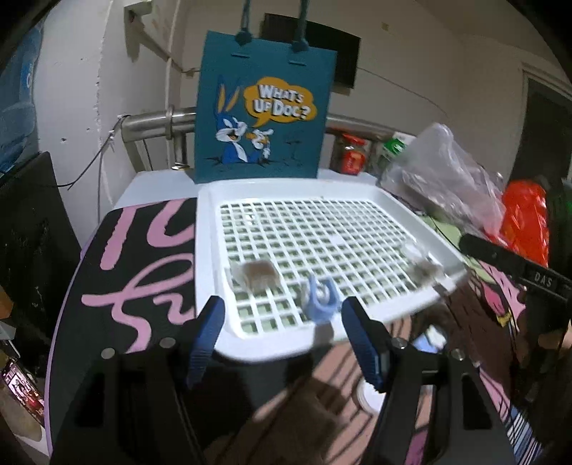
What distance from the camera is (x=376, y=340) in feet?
0.25

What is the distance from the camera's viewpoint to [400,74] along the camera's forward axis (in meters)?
1.37

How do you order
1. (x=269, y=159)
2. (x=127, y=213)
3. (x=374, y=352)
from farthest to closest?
1. (x=269, y=159)
2. (x=127, y=213)
3. (x=374, y=352)

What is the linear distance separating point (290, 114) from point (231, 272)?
0.34 metres

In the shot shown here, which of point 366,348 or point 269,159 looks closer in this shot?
point 366,348

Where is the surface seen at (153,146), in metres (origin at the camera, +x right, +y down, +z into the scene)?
(-0.419, -0.306, 0.567)

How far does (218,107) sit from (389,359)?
0.42 meters

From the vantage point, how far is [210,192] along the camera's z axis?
0.28 m

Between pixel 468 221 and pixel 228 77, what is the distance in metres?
0.56

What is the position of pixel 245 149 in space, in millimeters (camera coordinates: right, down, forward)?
(-73, -178, 393)

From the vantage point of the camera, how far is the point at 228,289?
185 mm

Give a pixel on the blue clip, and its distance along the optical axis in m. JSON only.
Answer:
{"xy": [323, 302], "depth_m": 0.164}

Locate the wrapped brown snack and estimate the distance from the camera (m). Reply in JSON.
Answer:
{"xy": [259, 275], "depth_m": 0.178}

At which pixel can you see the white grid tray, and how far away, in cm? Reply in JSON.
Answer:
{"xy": [205, 250], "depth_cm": 18.4}

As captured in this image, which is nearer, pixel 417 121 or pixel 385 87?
pixel 385 87

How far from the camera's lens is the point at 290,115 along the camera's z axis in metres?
0.38

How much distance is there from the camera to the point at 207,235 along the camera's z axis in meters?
0.20

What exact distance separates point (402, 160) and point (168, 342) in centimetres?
56.6

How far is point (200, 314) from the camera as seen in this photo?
0.313 feet

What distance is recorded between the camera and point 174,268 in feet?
0.68
